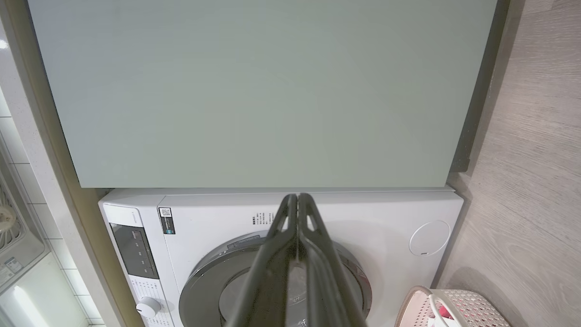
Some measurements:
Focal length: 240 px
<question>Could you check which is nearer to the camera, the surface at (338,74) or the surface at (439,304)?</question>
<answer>The surface at (338,74).</answer>
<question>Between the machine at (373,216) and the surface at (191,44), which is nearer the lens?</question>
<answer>The surface at (191,44).</answer>
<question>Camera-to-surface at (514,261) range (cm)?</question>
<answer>Approx. 45 centimetres.</answer>
